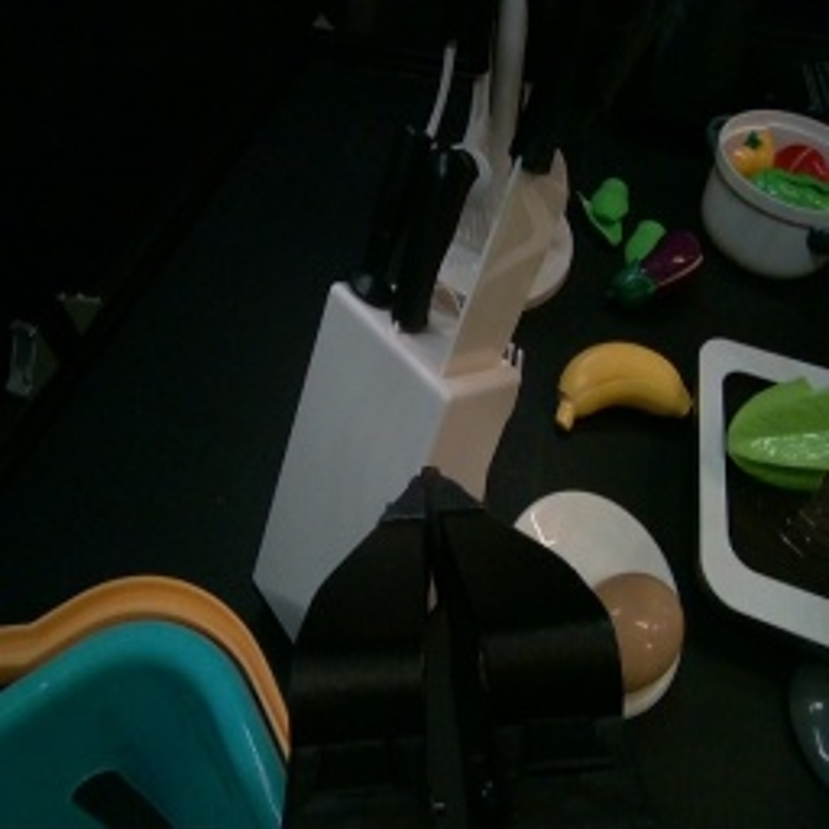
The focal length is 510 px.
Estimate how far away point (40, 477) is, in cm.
31.9
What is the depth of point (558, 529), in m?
0.299
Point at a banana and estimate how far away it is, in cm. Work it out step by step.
Location: (603, 377)
Edges: (558, 388), (677, 375)
Span in the image = sqrt((677 - 558)**2 + (388 - 375)**2) = 120 px
Physical span ~ 7.8 cm
Depth = focal length * physical span / span in the image = 510 * 7.8 / 120 = 33.1 cm
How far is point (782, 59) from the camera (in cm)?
57.7
